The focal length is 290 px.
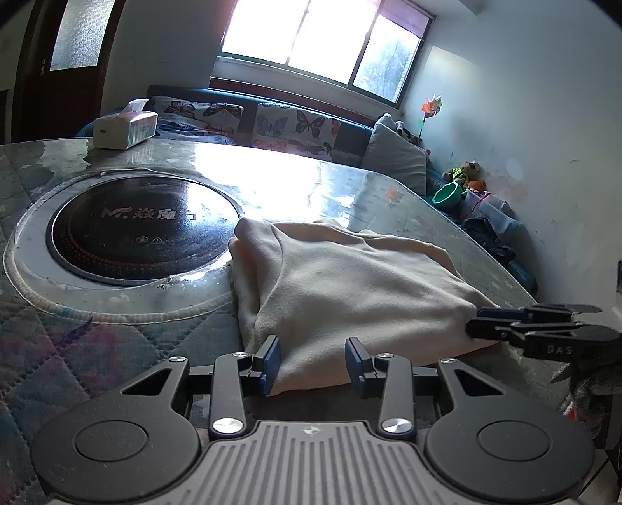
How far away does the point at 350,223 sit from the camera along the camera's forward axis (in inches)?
16.09

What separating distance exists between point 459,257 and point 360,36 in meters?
3.019

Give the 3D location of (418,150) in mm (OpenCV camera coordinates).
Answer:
(911, -1060, 2215)

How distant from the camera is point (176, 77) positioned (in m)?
1.456

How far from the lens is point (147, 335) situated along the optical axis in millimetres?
162

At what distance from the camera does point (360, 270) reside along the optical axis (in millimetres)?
257

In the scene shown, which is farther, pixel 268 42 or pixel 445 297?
pixel 268 42

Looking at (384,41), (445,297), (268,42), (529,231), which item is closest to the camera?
(445,297)

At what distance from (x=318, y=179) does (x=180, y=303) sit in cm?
40.9

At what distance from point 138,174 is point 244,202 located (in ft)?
0.571

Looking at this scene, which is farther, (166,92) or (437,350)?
(166,92)

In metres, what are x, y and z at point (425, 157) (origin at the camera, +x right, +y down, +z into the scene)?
(0.998, -1.023, 2.267)

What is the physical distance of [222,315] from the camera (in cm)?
20.0

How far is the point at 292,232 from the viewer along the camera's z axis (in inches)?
10.90

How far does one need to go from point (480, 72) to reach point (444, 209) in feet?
4.792

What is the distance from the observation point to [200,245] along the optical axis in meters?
0.262

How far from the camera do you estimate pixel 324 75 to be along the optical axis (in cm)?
243.4

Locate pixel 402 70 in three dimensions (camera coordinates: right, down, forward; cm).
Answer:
(102.9, -230.9, 258.7)

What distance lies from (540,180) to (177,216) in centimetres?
226.4

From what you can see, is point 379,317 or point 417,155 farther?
point 417,155

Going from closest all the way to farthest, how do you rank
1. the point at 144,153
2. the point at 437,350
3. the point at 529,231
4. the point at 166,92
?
the point at 437,350
the point at 144,153
the point at 166,92
the point at 529,231

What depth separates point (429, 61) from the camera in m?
2.322

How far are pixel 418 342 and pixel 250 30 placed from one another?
9.634 ft
